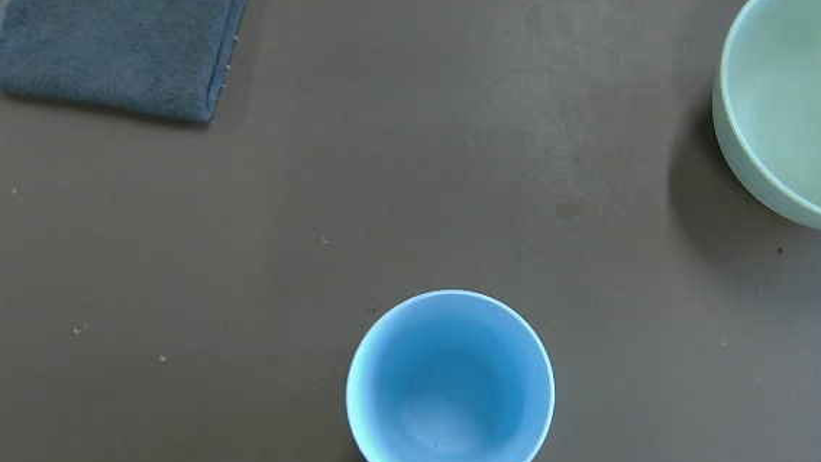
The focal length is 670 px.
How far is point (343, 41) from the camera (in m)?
0.369
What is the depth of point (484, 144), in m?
0.357
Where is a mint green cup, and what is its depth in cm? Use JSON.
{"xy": [818, 105], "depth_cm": 35.5}
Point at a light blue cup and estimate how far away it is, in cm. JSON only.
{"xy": [452, 372], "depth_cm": 33.0}
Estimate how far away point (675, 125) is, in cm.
36.0
